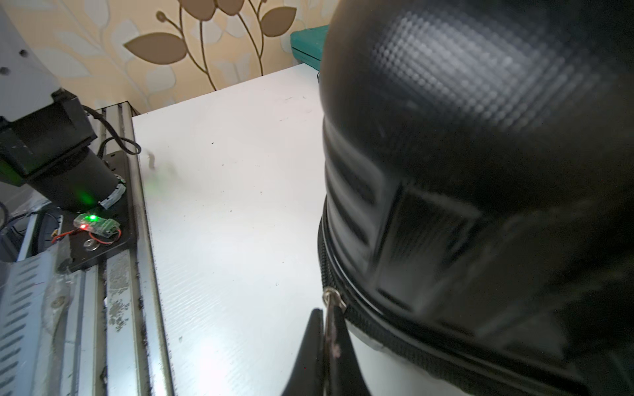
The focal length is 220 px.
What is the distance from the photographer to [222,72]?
57.7cm

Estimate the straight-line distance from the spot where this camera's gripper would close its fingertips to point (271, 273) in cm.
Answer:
14.5

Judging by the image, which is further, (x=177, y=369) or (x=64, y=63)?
(x=64, y=63)

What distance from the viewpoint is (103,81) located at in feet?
1.54

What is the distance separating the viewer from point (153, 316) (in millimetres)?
207

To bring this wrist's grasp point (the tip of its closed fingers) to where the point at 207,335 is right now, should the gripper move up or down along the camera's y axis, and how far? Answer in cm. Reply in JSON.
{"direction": "down", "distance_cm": 6.5}

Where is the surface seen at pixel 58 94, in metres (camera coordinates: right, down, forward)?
(-0.255, -0.091, 0.216)

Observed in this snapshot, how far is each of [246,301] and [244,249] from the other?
5.4 centimetres

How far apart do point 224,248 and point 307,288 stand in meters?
0.10

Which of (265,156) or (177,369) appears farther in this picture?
(265,156)

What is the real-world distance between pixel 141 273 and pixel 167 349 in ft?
0.28

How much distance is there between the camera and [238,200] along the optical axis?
0.30 m

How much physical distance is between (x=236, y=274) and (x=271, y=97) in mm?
380

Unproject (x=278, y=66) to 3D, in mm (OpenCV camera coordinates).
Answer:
(-115, -346, 637)

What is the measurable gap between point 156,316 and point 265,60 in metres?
0.60

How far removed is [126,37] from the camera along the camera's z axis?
45.6 cm

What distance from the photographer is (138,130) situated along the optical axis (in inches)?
16.83

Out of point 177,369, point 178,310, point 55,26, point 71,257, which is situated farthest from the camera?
point 55,26

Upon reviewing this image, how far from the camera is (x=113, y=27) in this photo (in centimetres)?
43.9

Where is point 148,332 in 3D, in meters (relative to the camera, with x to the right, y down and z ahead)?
(-0.154, 0.115, 0.199)

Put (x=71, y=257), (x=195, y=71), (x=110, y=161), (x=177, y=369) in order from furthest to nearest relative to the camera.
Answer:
(x=195, y=71)
(x=110, y=161)
(x=71, y=257)
(x=177, y=369)

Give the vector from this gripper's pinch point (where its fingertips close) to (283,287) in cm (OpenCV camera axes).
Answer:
(-3.5, 3.4, 12.3)

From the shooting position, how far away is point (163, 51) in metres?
0.50

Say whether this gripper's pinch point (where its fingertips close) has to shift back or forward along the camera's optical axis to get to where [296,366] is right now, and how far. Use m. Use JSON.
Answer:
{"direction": "back", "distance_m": 0.028}

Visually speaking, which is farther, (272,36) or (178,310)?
(272,36)

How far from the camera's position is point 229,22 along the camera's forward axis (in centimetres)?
52.3

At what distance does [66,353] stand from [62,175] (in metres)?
0.17
